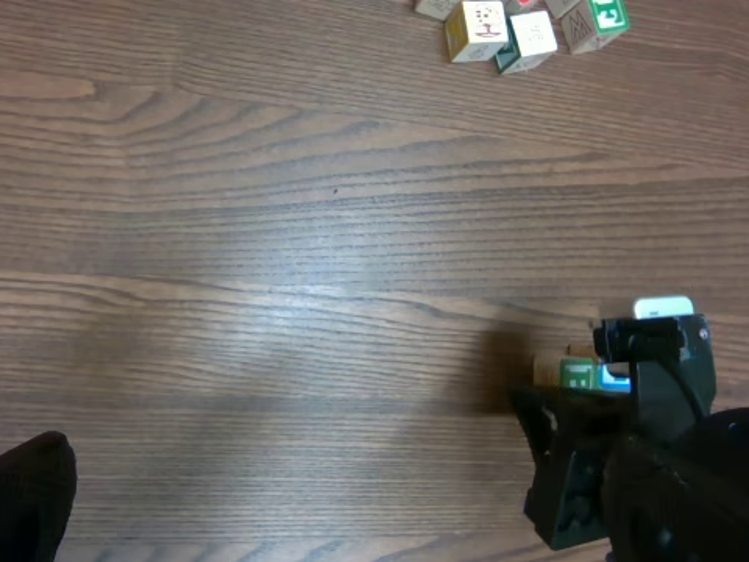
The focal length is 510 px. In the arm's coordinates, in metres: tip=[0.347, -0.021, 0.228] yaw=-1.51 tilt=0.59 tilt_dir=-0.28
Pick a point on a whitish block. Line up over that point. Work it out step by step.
Whitish block: pixel (476, 22)
Where the gripper would land: (248, 367)
Error right in the image ≈ 0.145 m
Error up in the image ≈ 0.233 m
Image right, in the arm's axes = (cos(yaw), sin(yaw)) = (cos(-1.51), sin(-1.51)) = (0.061, -0.998)
Image up, in the arm's axes = (-sin(yaw), cos(yaw)) = (0.998, 0.061)
Move = error right · image right + error up · image up = 0.145 · (0.061, -0.998) + 0.233 · (0.998, 0.061) = (0.241, -0.130) m
New position = tip + move = (0.347, -0.021) + (0.241, -0.130) = (0.588, -0.151) m
Distance to move = √(0.241² + (-0.130)²) = 0.274 m
Lined up to begin with (within 0.02 m)? 0.274 ≥ 0.02, so no
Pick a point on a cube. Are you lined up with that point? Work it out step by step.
Cube: pixel (595, 24)
Where the gripper would land: (248, 367)
Error right in the image ≈ 0.240 m
Error up in the image ≈ 0.246 m
Image right, in the arm's axes = (cos(yaw), sin(yaw)) = (cos(-1.51), sin(-1.51)) = (0.061, -0.998)
Image up, in the arm's axes = (-sin(yaw), cos(yaw)) = (0.998, 0.061)
Move = error right · image right + error up · image up = 0.240 · (0.061, -0.998) + 0.246 · (0.998, 0.061) = (0.260, -0.225) m
New position = tip + move = (0.347, -0.021) + (0.260, -0.225) = (0.607, -0.246) m
Distance to move = √(0.260² + (-0.225)²) = 0.344 m
Lined up (within 0.02 m)? 0.344 ≥ 0.02, so no
